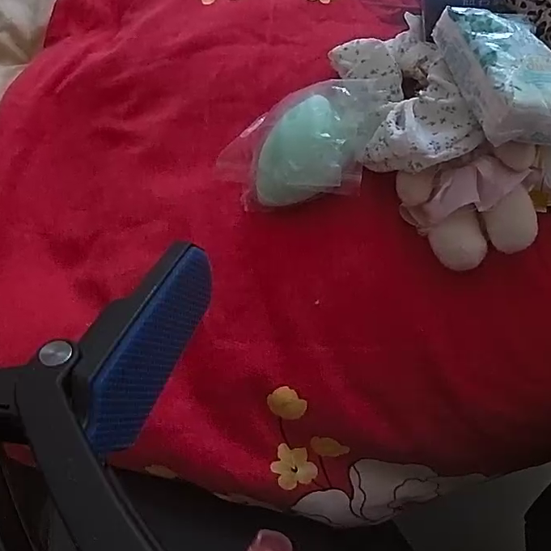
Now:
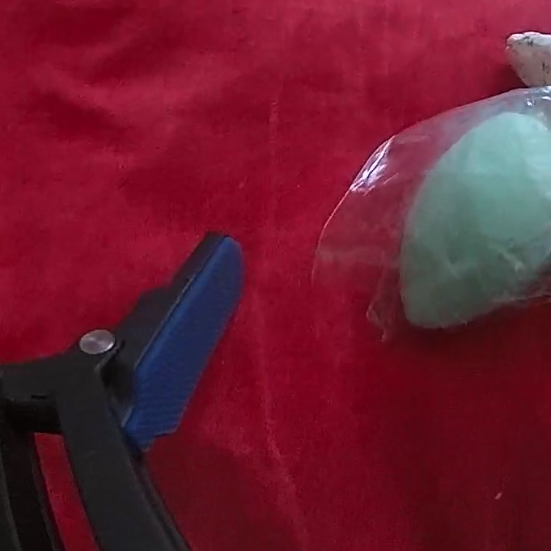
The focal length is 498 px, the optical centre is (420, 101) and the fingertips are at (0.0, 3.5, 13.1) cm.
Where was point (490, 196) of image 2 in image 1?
[288, 137]
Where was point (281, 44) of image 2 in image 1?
[209, 84]
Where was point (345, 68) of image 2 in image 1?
[242, 90]
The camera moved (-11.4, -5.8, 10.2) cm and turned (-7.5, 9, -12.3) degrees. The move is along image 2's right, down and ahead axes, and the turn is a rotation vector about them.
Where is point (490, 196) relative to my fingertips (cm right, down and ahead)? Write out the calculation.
In image 1: (288, 137)
Lens distortion: small
Corrected for the turn = (288, 137) rotated by (7.5, -9, 12.3) degrees = (202, 33)
Parallax in x = 202 − 490 = -288 px
Pixels from centre = 202 − 420 = -218 px
Depth = (focal length × move right − pixels from centre × move ahead) / parallax = (498 × (-11.4) − (-218) × 10.2) / (-288) = (-5677.2 − (-2223.6)) / (-288) = -3453.6 / (-288) = 12.0 cm
Right of the camera = (x − centre x) × depth / focal length = (490 − 420) × 12.0 / 498 = 1.7 cm
Down from the camera = (y − centre y) × depth / focal length = (196 − 101) × 12.0 / 498 = 2.3 cm
From the fingertips = (right, down, depth) − fingertips = (1.7, 2.3, 12.0) − (0.0, 3.5, 13.1) = (1.7, -1.2, -1.1) cm
Would the fingertips close on that exact spot? maybe
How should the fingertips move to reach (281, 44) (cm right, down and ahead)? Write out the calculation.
In image 1: (209, 84)
Lens distortion: too large to triangulate
Depth ≈ 14.4 cm
Right of the camera = (x − centre x) × depth / focal length = (281 − 420) × 14.4 / 498 = -4.0 cm
Down from the camera = (y − centre y) × depth / focal length = (44 − 101) × 14.4 / 498 = -1.6 cm
From the fingertips = (right, down, depth) − fingertips = (-4.0, -1.6, 14.4) − (0.0, 3.5, 13.1) = (-4.0, -5.1, 1.3) cm
Would the fingertips close on that exact spot? no
